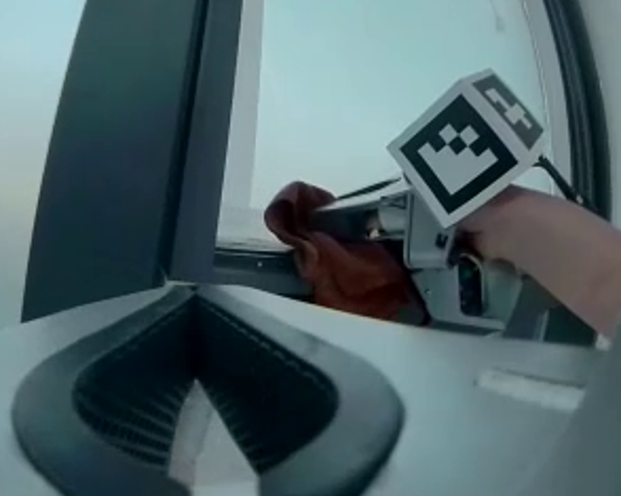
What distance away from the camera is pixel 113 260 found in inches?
6.44

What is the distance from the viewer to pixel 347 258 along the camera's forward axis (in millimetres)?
275

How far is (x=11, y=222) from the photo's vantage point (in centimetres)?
19.8

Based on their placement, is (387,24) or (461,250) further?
(387,24)

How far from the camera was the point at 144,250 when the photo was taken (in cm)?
17.2

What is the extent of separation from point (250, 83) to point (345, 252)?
0.634 feet

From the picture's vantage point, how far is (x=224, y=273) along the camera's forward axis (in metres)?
0.243

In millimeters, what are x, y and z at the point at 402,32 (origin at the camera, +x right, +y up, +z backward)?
(155, 292, -413)

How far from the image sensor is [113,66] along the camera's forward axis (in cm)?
14.0

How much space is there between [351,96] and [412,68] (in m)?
0.131

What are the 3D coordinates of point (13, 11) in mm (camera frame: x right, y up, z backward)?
(-264, 206, -150)

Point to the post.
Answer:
[155, 62]

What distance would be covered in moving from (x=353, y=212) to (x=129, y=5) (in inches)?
8.96

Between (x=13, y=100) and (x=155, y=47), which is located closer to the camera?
(x=155, y=47)

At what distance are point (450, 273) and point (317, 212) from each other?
11.6 centimetres

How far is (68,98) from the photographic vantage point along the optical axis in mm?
130

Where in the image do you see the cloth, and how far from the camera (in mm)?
[336,248], 277 mm

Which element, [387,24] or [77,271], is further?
[387,24]

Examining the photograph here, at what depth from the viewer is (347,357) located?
0.083 metres
